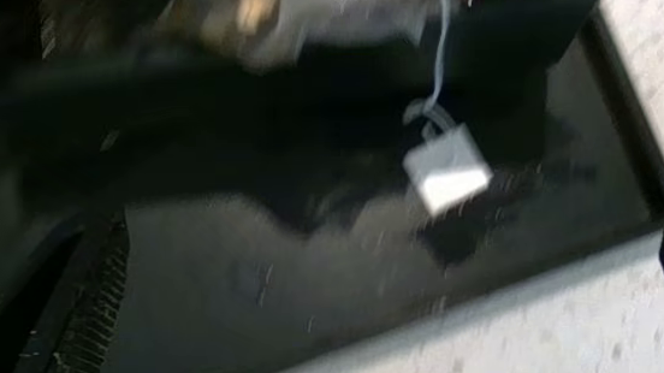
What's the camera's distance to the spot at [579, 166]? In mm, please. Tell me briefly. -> Somewhere near 256 millimetres.
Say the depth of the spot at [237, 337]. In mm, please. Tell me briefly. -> Somewhere near 251 millimetres.
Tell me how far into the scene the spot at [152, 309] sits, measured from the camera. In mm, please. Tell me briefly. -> Roughly 252 millimetres.
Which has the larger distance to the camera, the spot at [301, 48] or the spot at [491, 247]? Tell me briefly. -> That would be the spot at [491, 247].
